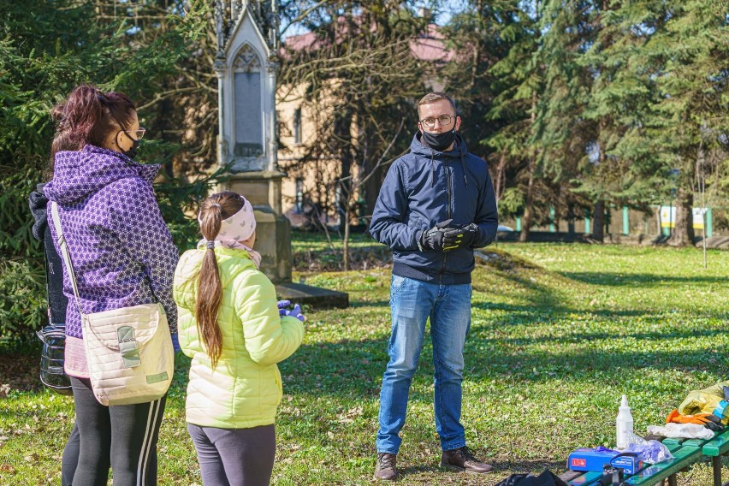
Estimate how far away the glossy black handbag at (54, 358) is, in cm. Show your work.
Edge pixels: (50, 323), (58, 392)
Actual span ~ 31.9 cm
Span in pixels = sqrt((58 - 50)**2 + (392 - 323)**2) = 69 px
Focal length ~ 870 px
Depth = focal length * actual span / span in pixels = 870 * 31.9 / 69 = 402.2 cm
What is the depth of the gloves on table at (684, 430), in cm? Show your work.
Edge pixels: (646, 429), (714, 432)
Actual span ~ 36.6 cm
Span in pixels = sqrt((714 - 646)**2 + (432 - 429)**2) = 68 px
Depth = focal length * actual span / span in pixels = 870 * 36.6 / 68 = 468.3 cm
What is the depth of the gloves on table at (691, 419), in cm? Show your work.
Edge pixels: (667, 415), (724, 426)
Actual span ~ 32.6 cm
Span in pixels = sqrt((724 - 667)**2 + (426 - 415)**2) = 58 px
Depth = focal length * actual span / span in pixels = 870 * 32.6 / 58 = 489.0 cm
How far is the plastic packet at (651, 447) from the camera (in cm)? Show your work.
Edge pixels: (626, 444), (672, 458)
Actual span ~ 23.4 cm
Span in pixels = sqrt((672 - 626)**2 + (458 - 444)**2) = 48 px
Depth = focal length * actual span / span in pixels = 870 * 23.4 / 48 = 424.1 cm
